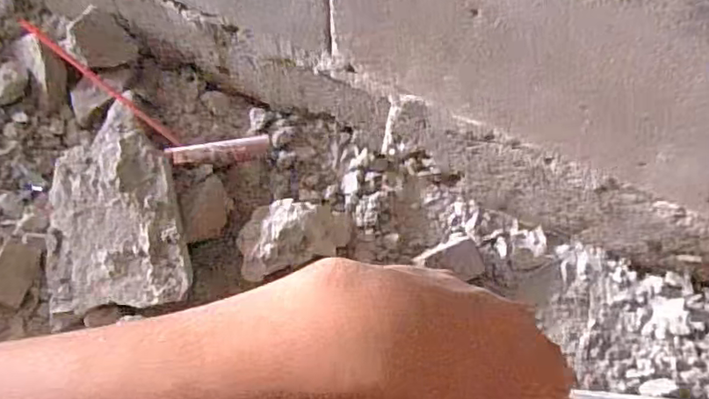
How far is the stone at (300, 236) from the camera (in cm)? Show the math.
Opposite edges: (240, 254), (347, 215)
Physical size ≈ 12.6 cm
Size in the image = sqrt((347 - 240)^2 + (254 - 215)^2) = 114 px
Focal length ≈ 570 px
Distance = focal length * physical size / size in the image = 570 * 12.6 / 114 = 63.0 cm
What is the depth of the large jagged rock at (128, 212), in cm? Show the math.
Opposite edges: (118, 105), (120, 308)
Physical size ≈ 21.9 cm
Size in the image = sqrt((120 - 118)^2 + (308 - 105)^2) = 203 px
Distance = focal length * physical size / size in the image = 570 * 21.9 / 203 = 61.5 cm
